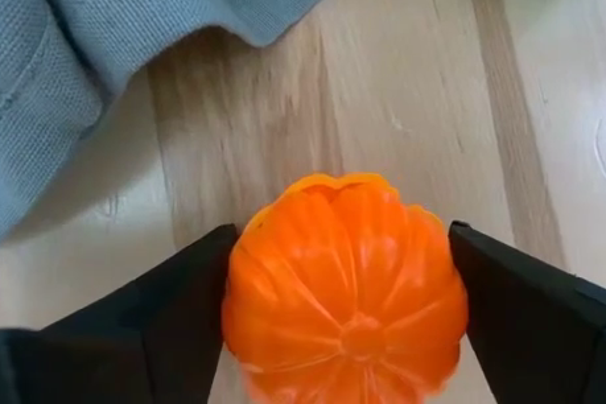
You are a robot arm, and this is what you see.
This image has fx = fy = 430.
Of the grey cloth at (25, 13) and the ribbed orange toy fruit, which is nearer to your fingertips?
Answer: ribbed orange toy fruit
